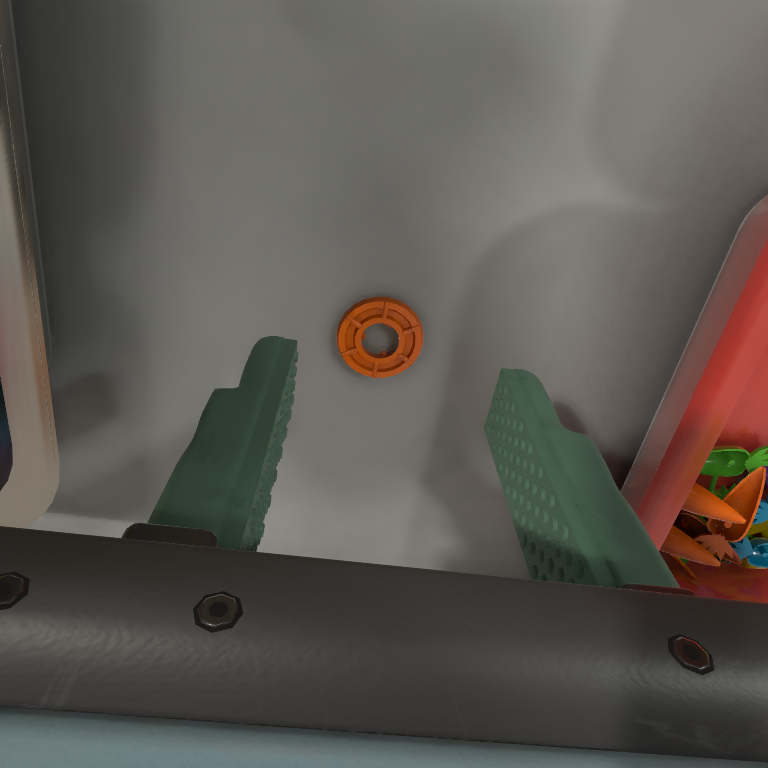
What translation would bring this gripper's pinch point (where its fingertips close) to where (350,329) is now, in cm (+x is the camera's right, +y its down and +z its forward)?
(-1.5, -2.0, 4.9)

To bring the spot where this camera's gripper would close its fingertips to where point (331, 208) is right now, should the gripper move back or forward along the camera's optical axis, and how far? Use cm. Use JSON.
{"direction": "forward", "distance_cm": 3.1}

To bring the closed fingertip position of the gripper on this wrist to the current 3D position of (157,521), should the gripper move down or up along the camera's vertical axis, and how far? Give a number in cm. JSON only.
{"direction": "down", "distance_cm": 2.0}

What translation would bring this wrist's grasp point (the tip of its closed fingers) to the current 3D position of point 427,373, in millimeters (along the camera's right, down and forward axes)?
(13, -4, 61)

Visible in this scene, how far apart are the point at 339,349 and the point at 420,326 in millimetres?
30

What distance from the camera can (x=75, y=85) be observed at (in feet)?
0.542

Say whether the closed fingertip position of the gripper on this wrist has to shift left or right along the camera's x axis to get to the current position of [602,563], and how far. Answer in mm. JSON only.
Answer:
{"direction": "right", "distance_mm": 32}

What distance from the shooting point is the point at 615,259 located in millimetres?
194

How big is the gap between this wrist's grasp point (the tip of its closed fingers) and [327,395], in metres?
0.069

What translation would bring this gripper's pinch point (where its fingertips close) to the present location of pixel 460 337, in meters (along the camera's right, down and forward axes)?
(0.025, -0.017, 0.054)

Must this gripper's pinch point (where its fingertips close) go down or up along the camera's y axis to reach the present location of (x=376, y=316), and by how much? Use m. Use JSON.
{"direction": "up", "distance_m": 0.024}

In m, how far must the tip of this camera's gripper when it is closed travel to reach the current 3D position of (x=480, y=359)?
0.068

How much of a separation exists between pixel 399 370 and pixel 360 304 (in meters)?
0.029

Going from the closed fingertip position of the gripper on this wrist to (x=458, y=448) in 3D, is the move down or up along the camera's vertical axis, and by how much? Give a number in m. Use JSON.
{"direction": "down", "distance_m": 0.026}

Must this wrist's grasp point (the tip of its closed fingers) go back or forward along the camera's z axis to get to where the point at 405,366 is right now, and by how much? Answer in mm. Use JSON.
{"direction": "forward", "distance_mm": 55}

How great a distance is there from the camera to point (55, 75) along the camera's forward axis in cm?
16.4

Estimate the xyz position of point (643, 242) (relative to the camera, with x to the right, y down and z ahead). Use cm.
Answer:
(8.8, -4.8, 19.1)

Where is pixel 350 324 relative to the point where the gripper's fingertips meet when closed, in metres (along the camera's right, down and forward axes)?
(-0.015, -0.022, 0.048)

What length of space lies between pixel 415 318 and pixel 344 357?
0.029m

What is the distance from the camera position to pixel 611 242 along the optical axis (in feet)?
0.627
